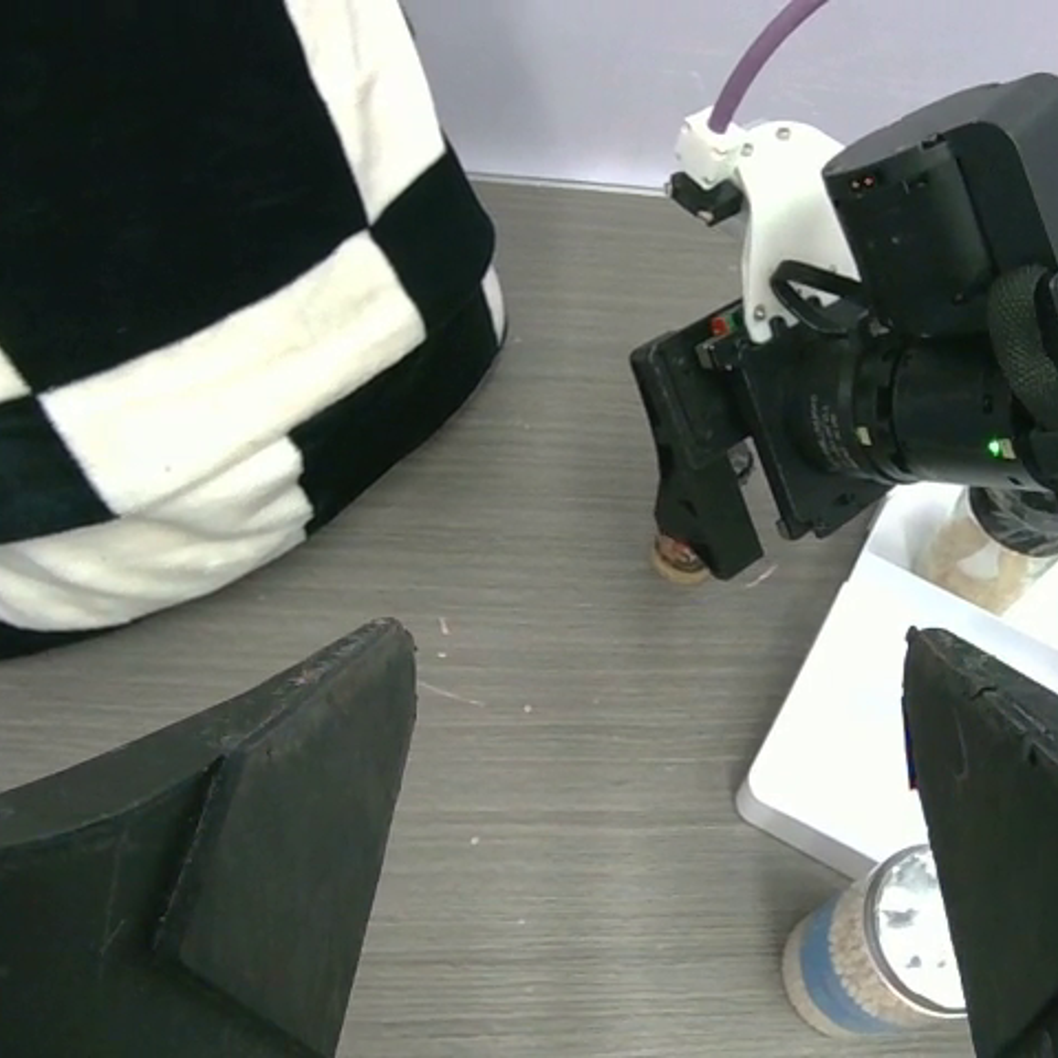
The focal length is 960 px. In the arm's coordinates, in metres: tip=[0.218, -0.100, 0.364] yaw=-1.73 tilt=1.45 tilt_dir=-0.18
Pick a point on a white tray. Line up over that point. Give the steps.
White tray: at (825, 794)
Going straight down, the gripper lands at: (553, 983)
Offset right in the image ≈ 0.127 m
Offset up in the image ≈ 0.083 m
Image right, in the arm's axes = (cos(yaw), sin(yaw)) = (cos(-1.73), sin(-1.73)) = (-0.159, -0.987)
Image up, in the arm's axes = (-sin(yaw), cos(yaw)) = (0.987, -0.159)
Move = offset right · image right + offset up · image up = 0.127 · (-0.159, -0.987) + 0.083 · (0.987, -0.159) = (0.062, -0.139) m
Target = tip + move = (0.218, -0.100) + (0.062, -0.139) = (0.280, -0.239) m
Distance to move = √(0.062² + (-0.139)²) = 0.152 m
Lined up to begin with (within 0.02 m)? 0.152 ≥ 0.02, so no
